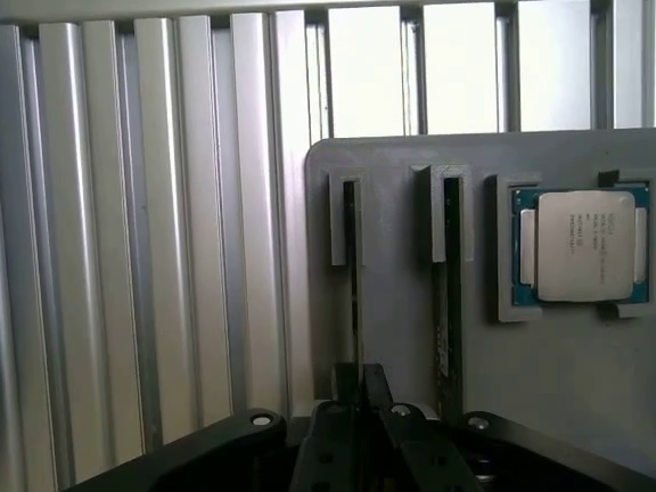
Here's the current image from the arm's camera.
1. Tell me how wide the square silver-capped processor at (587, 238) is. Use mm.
Best guess: 37 mm.
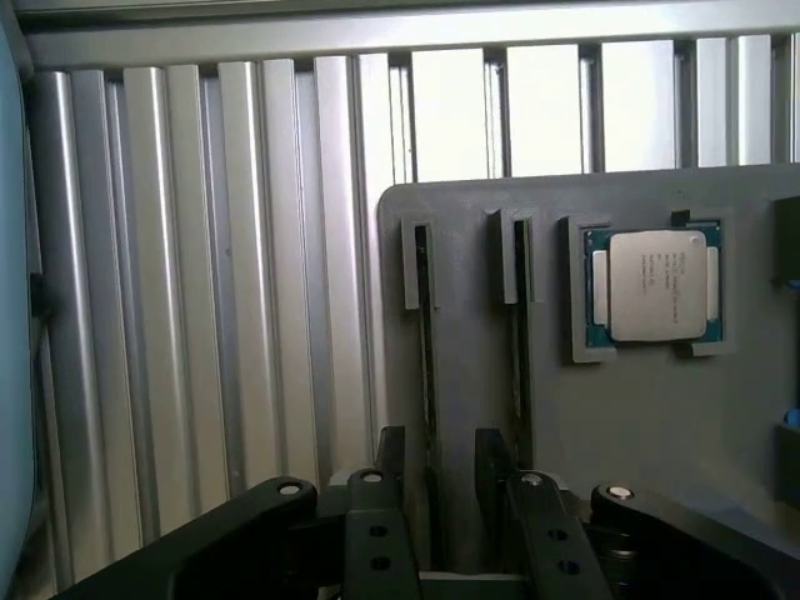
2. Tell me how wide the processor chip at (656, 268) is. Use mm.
Best guess: 39 mm.
